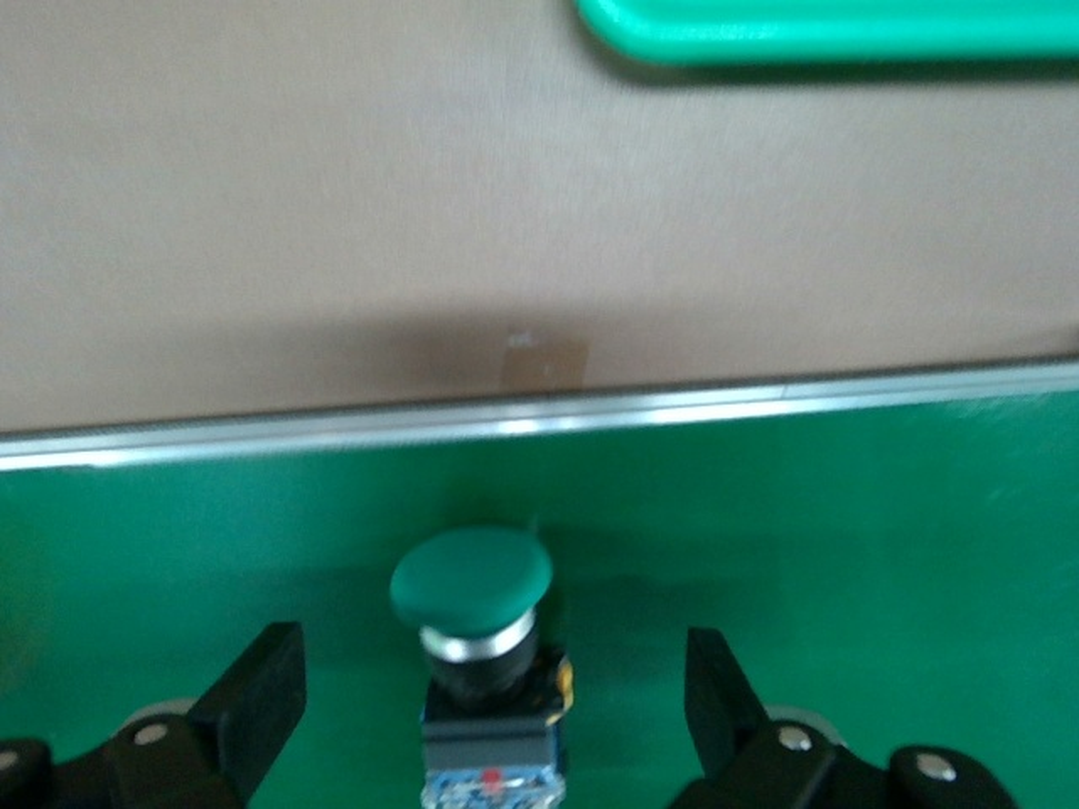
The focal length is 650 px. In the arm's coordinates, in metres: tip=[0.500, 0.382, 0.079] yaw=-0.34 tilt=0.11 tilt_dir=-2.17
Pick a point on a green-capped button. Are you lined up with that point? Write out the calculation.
Green-capped button: pixel (472, 595)
Where the gripper would land: (501, 644)
Offset right in the picture ≈ -0.007 m
Offset up in the picture ≈ 0.012 m
Picture right, in the arm's axes = (cos(yaw), sin(yaw)) = (cos(-0.34), sin(-0.34)) = (0.943, -0.333)
Picture up, in the arm's axes = (-sin(yaw), cos(yaw)) = (0.333, 0.943)
Move = offset right · picture right + offset up · picture up = -0.007 · (0.943, -0.333) + 0.012 · (0.333, 0.943) = (-0.003, 0.014) m
New position = tip + move = (0.500, 0.382) + (-0.003, 0.014) = (0.497, 0.396) m
Length of the move = √((-0.003)² + 0.014²) = 0.014 m
Lined up (within 0.02 m)? 0.014 < 0.02, so yes
